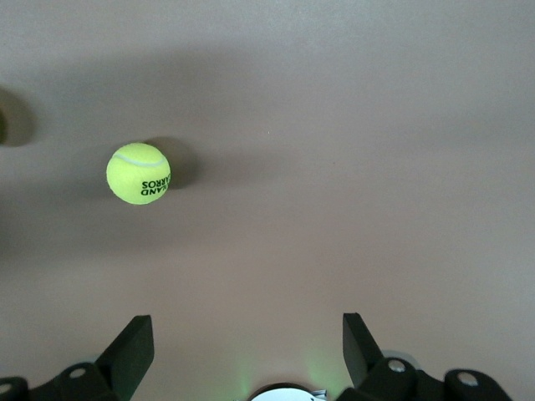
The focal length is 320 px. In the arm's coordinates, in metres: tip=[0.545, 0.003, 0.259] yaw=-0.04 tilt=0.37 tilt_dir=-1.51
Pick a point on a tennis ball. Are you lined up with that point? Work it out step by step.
Tennis ball: pixel (138, 171)
Spot straight below the gripper: (249, 151)
Gap right in the image ≈ -0.117 m
Gap up in the image ≈ 0.000 m
Image right, in the arm's axes = (cos(yaw), sin(yaw)) = (cos(-0.04), sin(-0.04)) = (0.999, -0.040)
Image up, in the arm's axes = (-sin(yaw), cos(yaw)) = (0.040, 0.999)
Move = gap right * image right + gap up * image up = -0.117 * (0.999, -0.040) + 0.000 * (0.040, 0.999) = (-0.117, 0.005) m
Target = tip + move = (0.545, 0.003) + (-0.117, 0.005) = (0.428, 0.008) m
Distance to move = sqrt((-0.117)^2 + 0.005^2) = 0.117 m
Lined up (within 0.02 m)? 0.117 >= 0.02, so no
